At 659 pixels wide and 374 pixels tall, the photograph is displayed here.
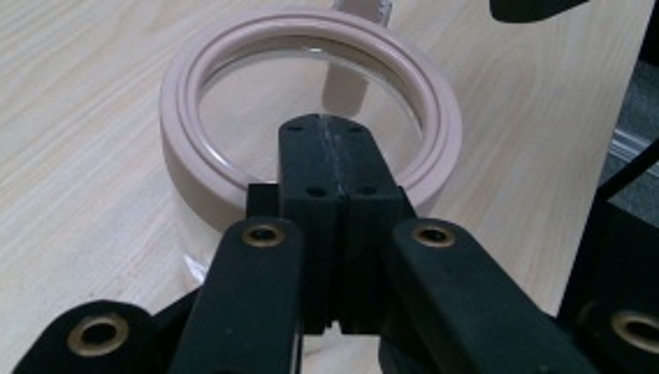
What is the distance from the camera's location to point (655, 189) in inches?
45.36

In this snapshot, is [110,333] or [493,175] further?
[493,175]

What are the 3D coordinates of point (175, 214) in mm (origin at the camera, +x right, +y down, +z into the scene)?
(-67, 12, 214)

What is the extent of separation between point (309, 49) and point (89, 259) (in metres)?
0.124

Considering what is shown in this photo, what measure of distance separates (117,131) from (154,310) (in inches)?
3.68

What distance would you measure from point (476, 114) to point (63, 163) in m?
0.211

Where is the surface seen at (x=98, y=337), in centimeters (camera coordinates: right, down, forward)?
(-2.9, 1.9, 6.1)

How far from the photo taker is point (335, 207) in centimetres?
8.6

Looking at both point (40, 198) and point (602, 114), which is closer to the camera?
point (40, 198)

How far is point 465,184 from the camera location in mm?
250

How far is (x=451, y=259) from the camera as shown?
0.238ft

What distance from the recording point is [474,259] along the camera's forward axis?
73mm

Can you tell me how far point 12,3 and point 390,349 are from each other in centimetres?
30.5

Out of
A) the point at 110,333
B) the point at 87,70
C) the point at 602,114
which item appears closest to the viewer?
the point at 110,333

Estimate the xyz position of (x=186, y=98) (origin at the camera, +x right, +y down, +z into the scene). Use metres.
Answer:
(-0.035, -0.021, 0.119)

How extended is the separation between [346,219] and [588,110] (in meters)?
0.258

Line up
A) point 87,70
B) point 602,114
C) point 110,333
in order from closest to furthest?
point 110,333
point 87,70
point 602,114

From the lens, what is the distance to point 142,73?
0.259 meters

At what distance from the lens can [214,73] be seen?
13.6 centimetres

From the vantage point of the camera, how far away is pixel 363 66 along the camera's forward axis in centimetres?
15.0

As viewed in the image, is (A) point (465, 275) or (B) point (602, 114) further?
(B) point (602, 114)

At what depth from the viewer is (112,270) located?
196mm

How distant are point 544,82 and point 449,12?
7.6 centimetres
